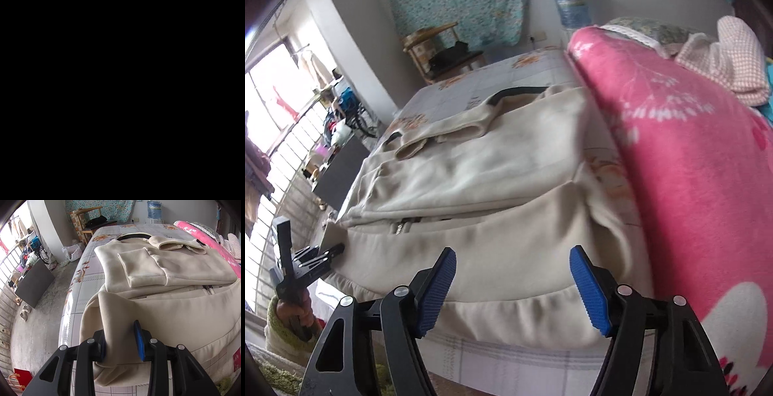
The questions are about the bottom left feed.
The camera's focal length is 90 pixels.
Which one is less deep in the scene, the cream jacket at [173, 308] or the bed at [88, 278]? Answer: The cream jacket
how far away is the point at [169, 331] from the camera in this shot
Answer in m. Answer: Approx. 0.112m
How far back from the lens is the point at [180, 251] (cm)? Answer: Approx. 19.7cm
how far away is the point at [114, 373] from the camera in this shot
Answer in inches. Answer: Approx. 3.6in
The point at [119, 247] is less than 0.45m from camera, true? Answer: Yep
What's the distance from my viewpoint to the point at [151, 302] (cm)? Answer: Approx. 13.4cm
